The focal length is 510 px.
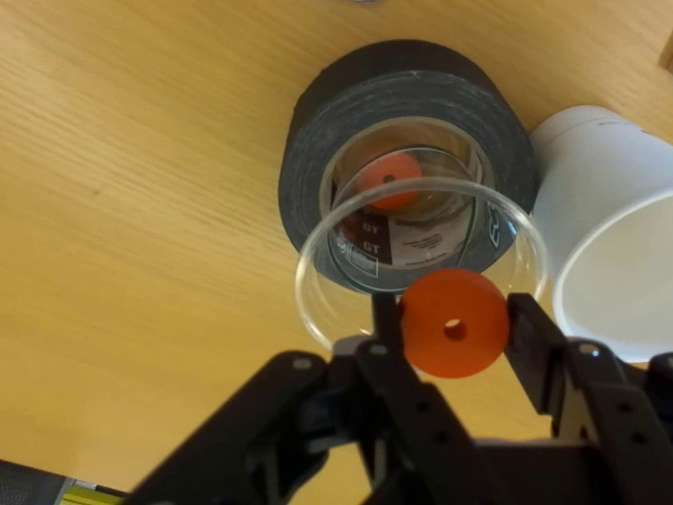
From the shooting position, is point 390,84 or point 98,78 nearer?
point 390,84

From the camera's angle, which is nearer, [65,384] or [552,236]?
[552,236]

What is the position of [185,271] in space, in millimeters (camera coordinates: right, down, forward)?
(-94, 12, 327)

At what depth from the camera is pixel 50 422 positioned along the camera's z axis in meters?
0.417

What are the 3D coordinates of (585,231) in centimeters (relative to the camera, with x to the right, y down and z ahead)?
(9.0, -0.8, 18.2)

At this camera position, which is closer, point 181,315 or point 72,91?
point 72,91

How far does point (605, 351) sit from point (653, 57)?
0.628 ft

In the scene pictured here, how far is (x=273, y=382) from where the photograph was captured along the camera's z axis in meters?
0.112

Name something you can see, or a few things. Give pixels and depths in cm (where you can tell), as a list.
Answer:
- black tape roll [308, 125]: 21.8 cm
- orange ring [432, 351]

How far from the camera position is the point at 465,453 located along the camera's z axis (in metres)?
0.082

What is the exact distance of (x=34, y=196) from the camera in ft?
0.970

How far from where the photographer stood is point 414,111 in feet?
0.700

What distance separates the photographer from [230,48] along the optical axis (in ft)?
0.808

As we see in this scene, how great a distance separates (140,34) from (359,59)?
103 mm

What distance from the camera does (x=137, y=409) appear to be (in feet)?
1.340

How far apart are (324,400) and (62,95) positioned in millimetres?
226

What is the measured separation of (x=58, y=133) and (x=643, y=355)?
11.75 inches

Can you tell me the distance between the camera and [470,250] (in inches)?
9.95
